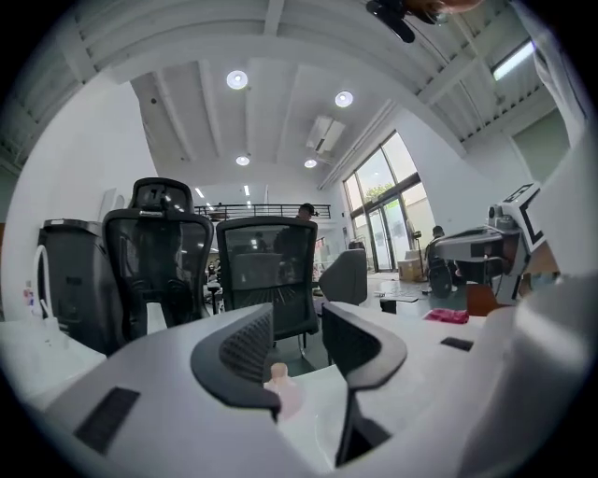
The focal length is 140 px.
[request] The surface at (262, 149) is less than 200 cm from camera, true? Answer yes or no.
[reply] no
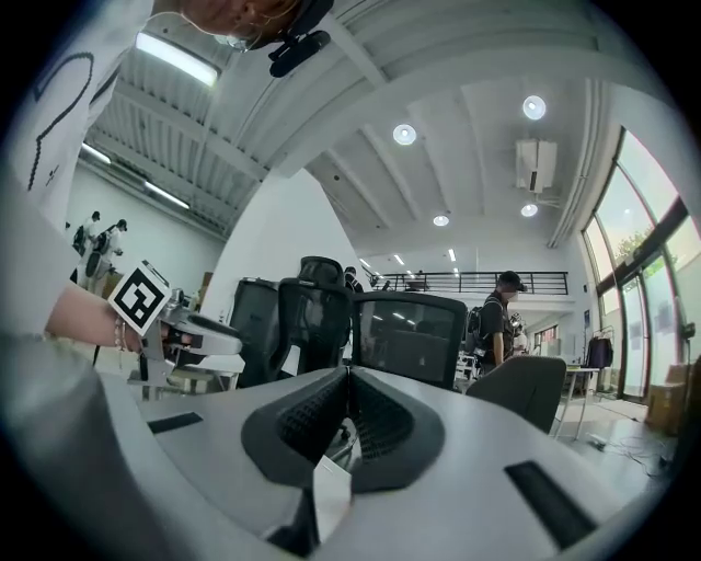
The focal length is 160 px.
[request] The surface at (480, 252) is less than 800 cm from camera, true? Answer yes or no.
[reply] yes
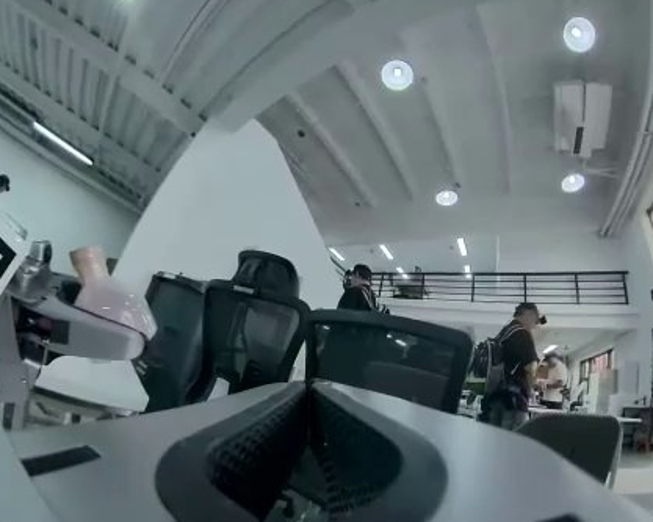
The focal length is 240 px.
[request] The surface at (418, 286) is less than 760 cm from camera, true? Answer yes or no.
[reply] yes
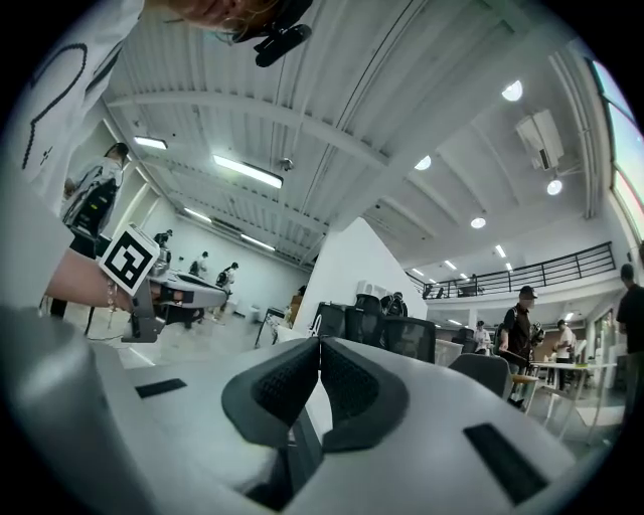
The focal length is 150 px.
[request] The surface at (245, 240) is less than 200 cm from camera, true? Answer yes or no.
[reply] no
